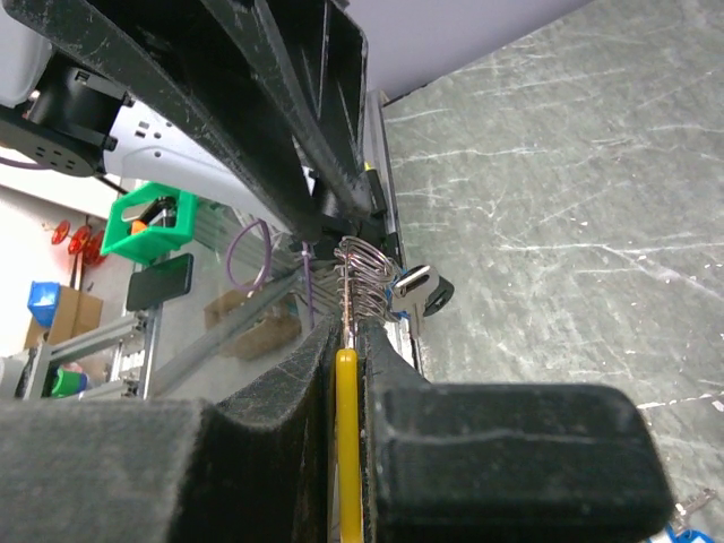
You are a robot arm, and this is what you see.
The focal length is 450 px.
The depth of point <458, 175> is 585 mm.
Looking through the camera, point <162, 365> is about 760 mm away.
The distance of point <87, 277> from point <32, 199> is about 518 mm.
